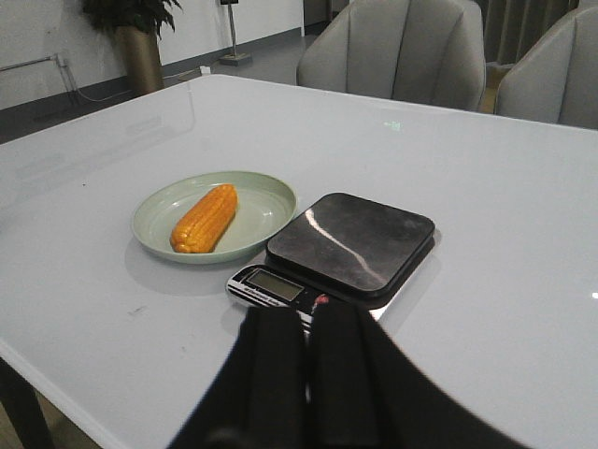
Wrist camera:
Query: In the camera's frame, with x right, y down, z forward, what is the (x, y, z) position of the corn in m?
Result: -0.105, 0.019, 0.494
